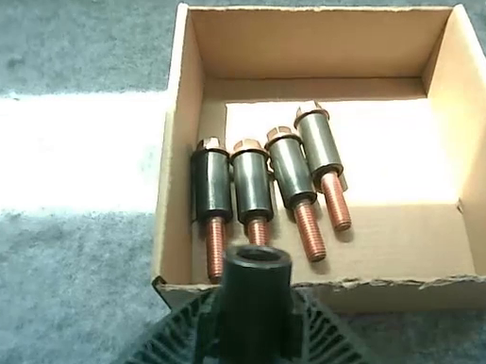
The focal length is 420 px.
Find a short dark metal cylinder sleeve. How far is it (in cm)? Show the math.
Position in the image: (256, 300)
Edge pixels: (218, 317), (287, 317)
Size in pixels = 287 - 218 = 69 px
Actual size ≈ 2.0 cm
Distance = focal length · actual size / size in pixels = 420 · 2.0 / 69 = 12.2 cm
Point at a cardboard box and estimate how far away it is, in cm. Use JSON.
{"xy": [450, 232], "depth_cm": 21.9}
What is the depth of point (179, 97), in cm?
19.7
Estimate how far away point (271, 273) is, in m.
0.116
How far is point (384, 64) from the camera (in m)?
0.261
